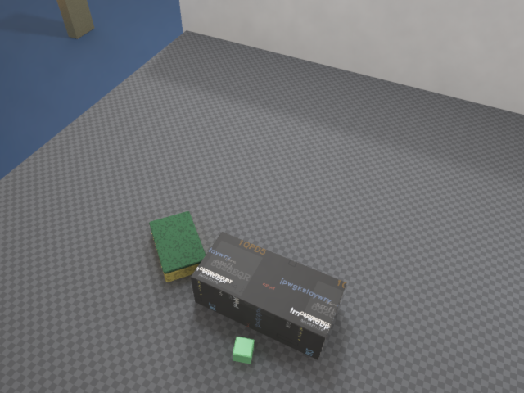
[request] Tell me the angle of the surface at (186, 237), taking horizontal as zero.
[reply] 0 deg.
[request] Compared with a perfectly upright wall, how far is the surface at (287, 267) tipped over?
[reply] 90 deg.
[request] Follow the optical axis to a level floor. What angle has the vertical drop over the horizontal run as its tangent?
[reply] 48 deg.
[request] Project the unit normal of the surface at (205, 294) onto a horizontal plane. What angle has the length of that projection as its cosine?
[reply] 0 deg.
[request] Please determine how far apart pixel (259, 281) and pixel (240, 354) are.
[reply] 0.09 metres.
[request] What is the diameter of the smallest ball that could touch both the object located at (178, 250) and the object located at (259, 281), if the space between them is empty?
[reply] 0.01 metres.
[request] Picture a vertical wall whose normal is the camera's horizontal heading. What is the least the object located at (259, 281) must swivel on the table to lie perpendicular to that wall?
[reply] 66 deg.
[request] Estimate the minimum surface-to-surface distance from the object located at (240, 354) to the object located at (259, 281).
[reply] 0.02 metres.
